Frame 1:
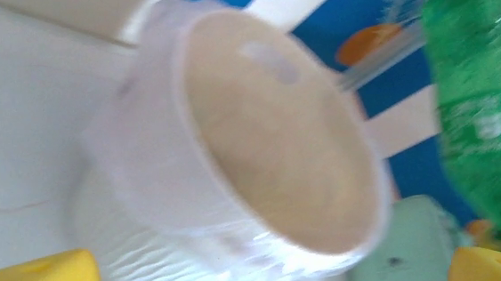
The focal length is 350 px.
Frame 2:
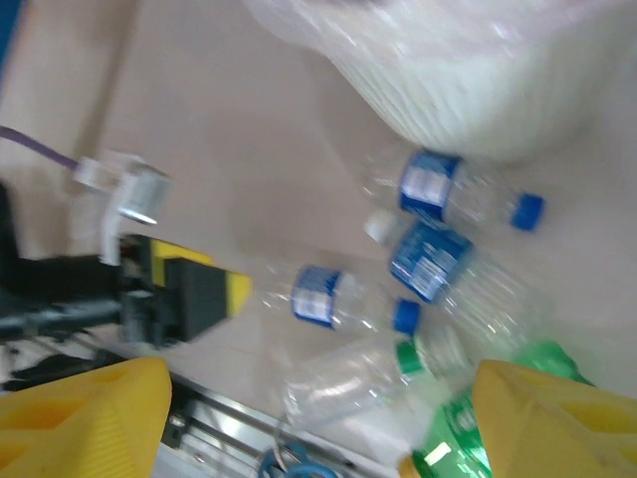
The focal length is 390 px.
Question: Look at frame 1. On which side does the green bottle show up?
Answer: right

